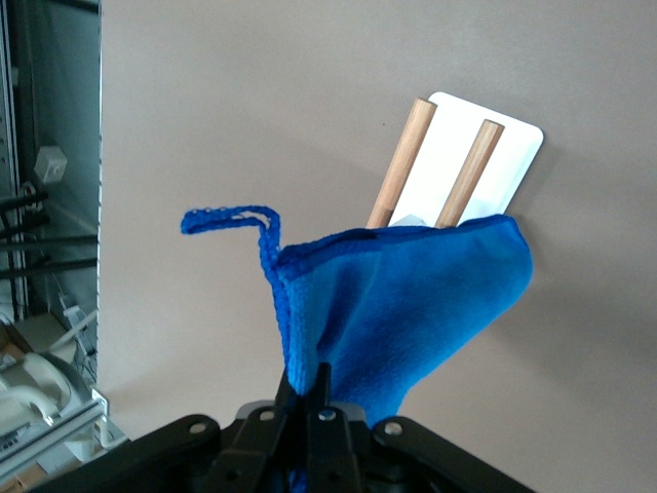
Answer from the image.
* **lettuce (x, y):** No lettuce visible
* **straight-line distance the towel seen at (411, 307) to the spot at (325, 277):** 6 cm
